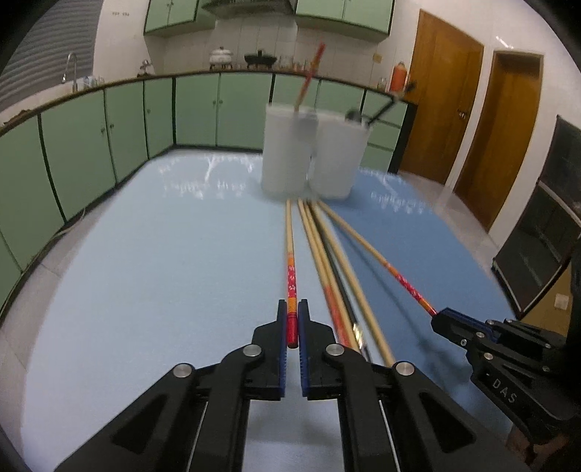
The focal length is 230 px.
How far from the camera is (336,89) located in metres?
1.50

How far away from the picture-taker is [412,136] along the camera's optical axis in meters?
2.10

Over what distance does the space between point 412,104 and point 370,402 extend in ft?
6.79

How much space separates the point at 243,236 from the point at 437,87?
8.929ft

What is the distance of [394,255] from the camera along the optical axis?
0.26 meters

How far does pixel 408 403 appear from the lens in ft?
0.14

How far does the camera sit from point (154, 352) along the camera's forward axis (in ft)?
0.42

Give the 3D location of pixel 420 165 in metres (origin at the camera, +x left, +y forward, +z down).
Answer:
(-1.546, 2.288, -0.865)

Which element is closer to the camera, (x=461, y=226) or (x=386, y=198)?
(x=386, y=198)

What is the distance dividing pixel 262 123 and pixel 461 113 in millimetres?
2258

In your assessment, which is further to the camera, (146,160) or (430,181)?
(430,181)

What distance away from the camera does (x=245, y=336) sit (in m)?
0.16

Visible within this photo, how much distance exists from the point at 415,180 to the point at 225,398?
263.8 cm

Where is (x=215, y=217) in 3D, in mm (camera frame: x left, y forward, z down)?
(92, 268, -24)

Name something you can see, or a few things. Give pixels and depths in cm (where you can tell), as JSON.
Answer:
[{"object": "red-ended chopstick", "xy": [309, 76], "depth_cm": 21.4}, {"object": "black case", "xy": [542, 237]}, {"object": "light blue mat", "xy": [163, 255], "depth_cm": 20.6}]

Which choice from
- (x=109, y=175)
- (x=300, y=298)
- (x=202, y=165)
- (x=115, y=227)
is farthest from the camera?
(x=109, y=175)

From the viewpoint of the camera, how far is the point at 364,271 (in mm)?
230

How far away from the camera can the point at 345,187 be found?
1.128 ft
